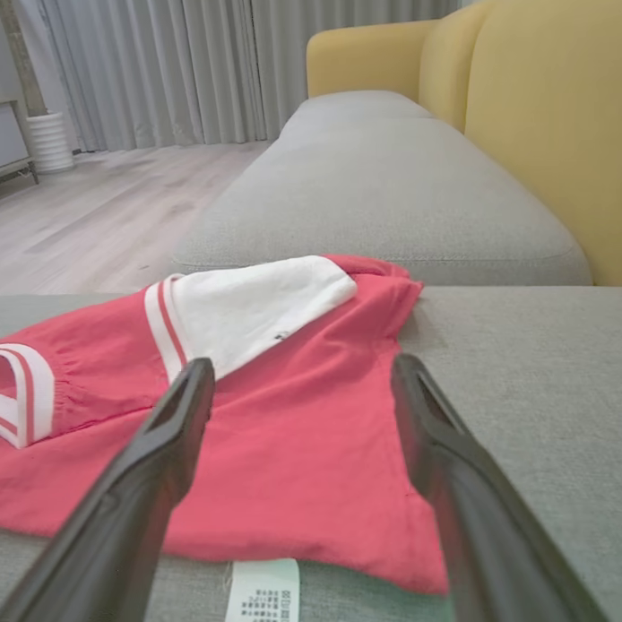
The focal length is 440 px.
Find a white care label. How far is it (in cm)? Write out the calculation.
Pixel: (265, 580)
Edge pixels: (230, 590), (298, 590)
Apparent size = 298 - 230 = 68 px
True size ≈ 2.5 cm
Distance = focal length * true size / apparent size = 440 * 2.5 / 68 = 16.2 cm
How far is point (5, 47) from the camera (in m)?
2.822
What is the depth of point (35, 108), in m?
2.923
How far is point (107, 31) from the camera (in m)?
3.252
